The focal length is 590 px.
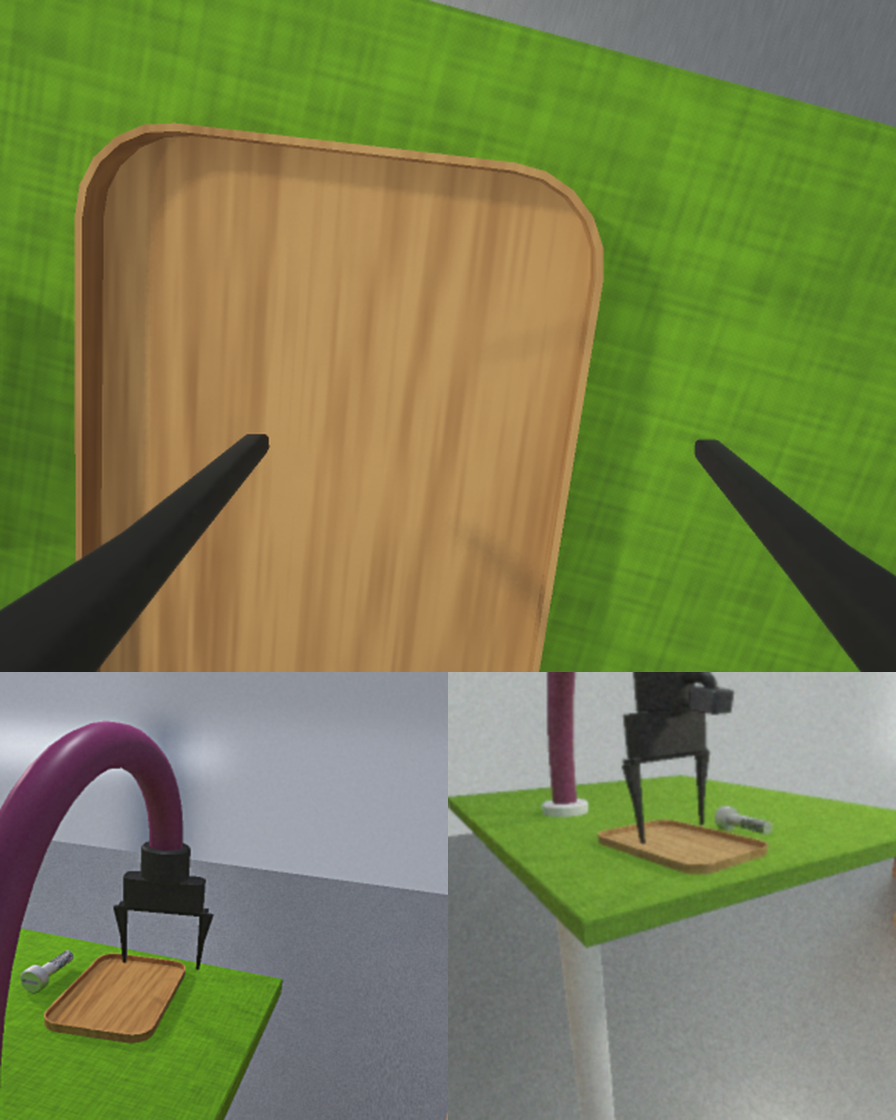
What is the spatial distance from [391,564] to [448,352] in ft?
0.243

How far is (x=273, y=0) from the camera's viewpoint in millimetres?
167

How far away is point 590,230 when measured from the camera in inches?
6.30

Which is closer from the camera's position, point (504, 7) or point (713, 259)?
point (713, 259)

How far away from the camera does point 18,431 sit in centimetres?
19.8

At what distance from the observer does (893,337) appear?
0.562 ft

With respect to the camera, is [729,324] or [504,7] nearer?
[729,324]

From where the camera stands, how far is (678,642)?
0.195m

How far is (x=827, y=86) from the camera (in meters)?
0.995

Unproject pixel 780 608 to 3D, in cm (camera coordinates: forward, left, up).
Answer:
(19.0, -10.8, -8.9)

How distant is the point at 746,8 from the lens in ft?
3.223

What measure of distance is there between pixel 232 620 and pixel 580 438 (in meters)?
0.134

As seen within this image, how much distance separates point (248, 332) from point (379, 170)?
0.064 m

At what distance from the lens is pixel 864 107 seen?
0.997m

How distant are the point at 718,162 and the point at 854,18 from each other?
1.123 metres

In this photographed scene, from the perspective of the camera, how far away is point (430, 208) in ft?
0.562

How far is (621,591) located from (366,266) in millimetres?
134

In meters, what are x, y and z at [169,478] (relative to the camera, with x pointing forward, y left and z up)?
(0.194, 0.091, -0.046)

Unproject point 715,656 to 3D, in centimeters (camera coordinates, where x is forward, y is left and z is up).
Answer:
(19.5, -8.9, -10.7)

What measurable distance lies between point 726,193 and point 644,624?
141 mm
